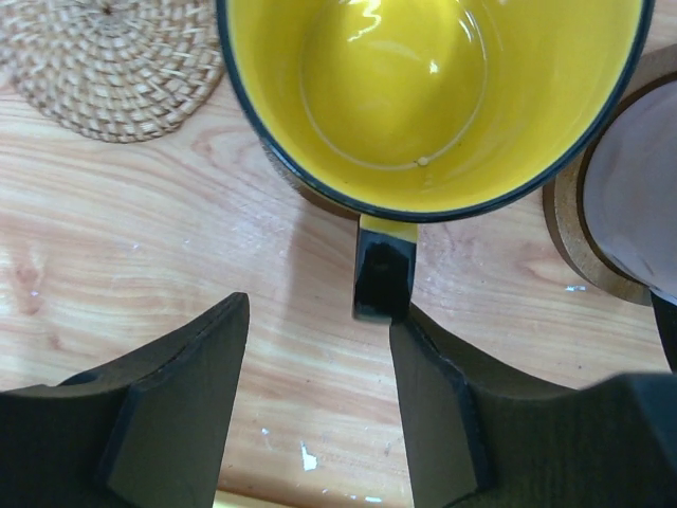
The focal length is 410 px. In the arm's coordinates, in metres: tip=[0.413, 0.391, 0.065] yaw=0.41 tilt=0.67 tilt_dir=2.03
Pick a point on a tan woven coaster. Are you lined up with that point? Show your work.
Tan woven coaster: at (119, 69)
Where the gripper would land, going straight down: (325, 274)
Error right in the picture ≈ -0.088 m
Error up in the picture ≈ 0.089 m
Picture right, in the arm's axes = (cos(yaw), sin(yaw)) = (cos(0.41), sin(0.41)) = (0.917, 0.399)
Picture up, in the arm's axes = (-sin(yaw), cos(yaw)) = (-0.399, 0.917)
Move = error right × picture right + error up × picture up = -0.088 × (0.917, 0.399) + 0.089 × (-0.399, 0.917) = (-0.116, 0.047) m
Goal = tip + move = (0.413, 0.391) + (-0.116, 0.047) = (0.297, 0.438) m
Length of the move = √((-0.116)² + 0.047²) = 0.125 m
Lined up (within 0.02 m)? 0.125 ≥ 0.02, so no
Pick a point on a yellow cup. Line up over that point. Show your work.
Yellow cup: at (415, 111)
Where the gripper would land, going straight down: (325, 274)
Error right in the picture ≈ 0.037 m
Error up in the picture ≈ 0.071 m
Picture right, in the arm's axes = (cos(yaw), sin(yaw)) = (cos(0.41), sin(0.41)) = (0.917, 0.399)
Picture up, in the arm's axes = (-sin(yaw), cos(yaw)) = (-0.399, 0.917)
Move = error right × picture right + error up × picture up = 0.037 × (0.917, 0.399) + 0.071 × (-0.399, 0.917) = (0.006, 0.080) m
Goal = tip + move = (0.413, 0.391) + (0.006, 0.080) = (0.419, 0.471) m
Length of the move = √(0.006² + 0.080²) = 0.080 m
Lined up before moving (within 0.02 m)? 0.080 ≥ 0.02, so no
